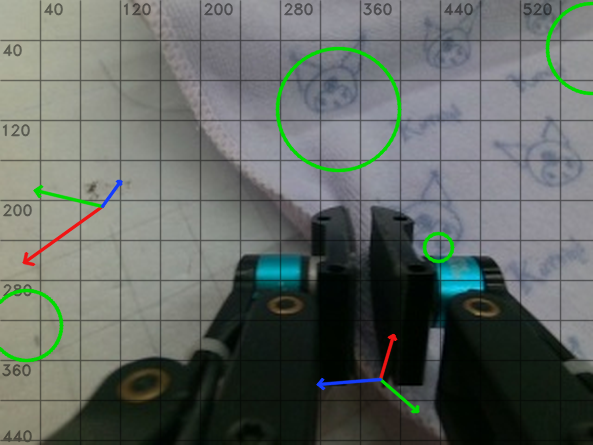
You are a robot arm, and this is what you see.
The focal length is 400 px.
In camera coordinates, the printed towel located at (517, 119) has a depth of 14 cm.
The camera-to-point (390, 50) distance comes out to 14 cm.
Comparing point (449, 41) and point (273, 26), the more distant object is point (449, 41).
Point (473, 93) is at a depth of 15 cm.
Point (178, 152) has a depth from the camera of 13 cm.
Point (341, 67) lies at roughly 13 cm from the camera.
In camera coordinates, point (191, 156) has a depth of 13 cm.
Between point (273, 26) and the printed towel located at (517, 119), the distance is 9 cm.
